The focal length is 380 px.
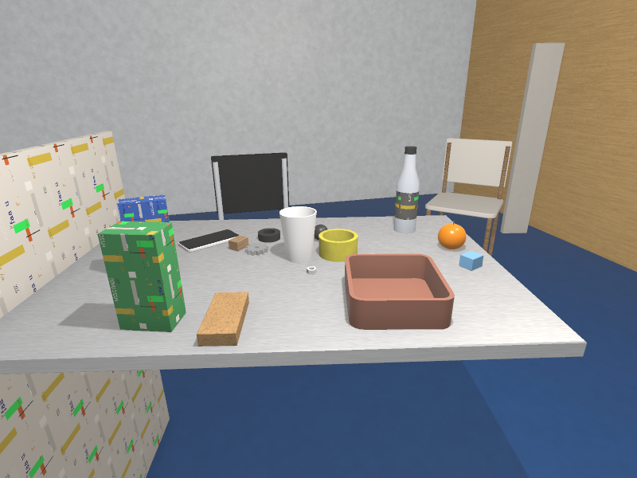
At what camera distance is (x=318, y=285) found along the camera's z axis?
78.7 cm

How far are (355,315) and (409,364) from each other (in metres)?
1.269

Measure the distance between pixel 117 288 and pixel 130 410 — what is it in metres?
0.754

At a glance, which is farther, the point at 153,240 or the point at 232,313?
the point at 232,313

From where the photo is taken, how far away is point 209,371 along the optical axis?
68.39 inches

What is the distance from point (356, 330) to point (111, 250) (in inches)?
16.13

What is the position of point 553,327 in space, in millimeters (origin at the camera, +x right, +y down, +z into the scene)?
(394, 149, 642)

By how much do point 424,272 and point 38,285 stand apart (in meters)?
0.792

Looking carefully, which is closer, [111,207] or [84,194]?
[84,194]

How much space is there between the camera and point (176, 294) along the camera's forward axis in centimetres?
65.4

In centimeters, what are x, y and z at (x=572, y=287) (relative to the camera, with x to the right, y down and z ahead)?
(160.5, 30.9, 241.9)

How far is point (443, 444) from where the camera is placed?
137.0 centimetres

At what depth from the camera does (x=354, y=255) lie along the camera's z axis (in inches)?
31.09

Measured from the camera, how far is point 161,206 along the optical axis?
786mm

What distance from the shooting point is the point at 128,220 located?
772mm

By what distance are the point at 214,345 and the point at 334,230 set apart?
446mm

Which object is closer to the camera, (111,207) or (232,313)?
(232,313)

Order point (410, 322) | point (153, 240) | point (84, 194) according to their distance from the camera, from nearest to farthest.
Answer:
point (153, 240) → point (410, 322) → point (84, 194)

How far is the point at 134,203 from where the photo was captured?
76.5 centimetres

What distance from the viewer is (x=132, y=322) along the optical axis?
640 mm

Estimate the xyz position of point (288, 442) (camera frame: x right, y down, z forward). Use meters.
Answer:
(-0.108, 0.735, 1.385)

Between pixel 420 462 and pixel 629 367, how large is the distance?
1.157m

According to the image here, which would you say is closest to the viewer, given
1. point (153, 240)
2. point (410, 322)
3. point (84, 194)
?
point (153, 240)
